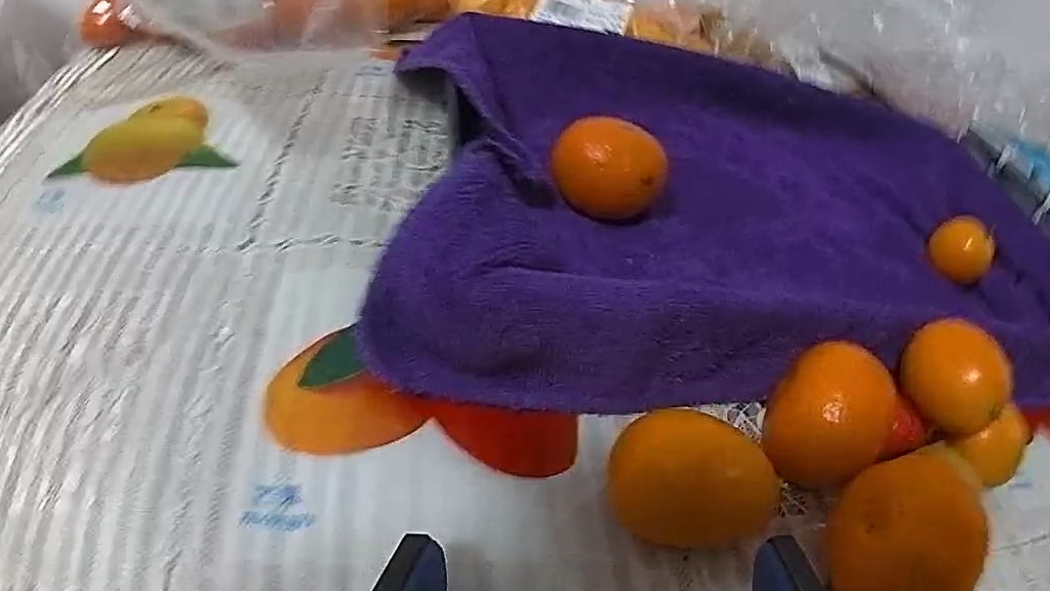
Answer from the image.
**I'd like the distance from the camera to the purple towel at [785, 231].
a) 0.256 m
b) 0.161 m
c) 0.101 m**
a

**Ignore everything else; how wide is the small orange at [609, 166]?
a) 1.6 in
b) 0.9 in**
a

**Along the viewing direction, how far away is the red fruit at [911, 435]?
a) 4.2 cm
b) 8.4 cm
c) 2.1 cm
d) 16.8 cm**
d

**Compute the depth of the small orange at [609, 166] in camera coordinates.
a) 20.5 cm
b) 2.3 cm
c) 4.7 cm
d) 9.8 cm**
a

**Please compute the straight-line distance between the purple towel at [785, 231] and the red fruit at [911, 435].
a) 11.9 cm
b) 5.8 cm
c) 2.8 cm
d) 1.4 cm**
a

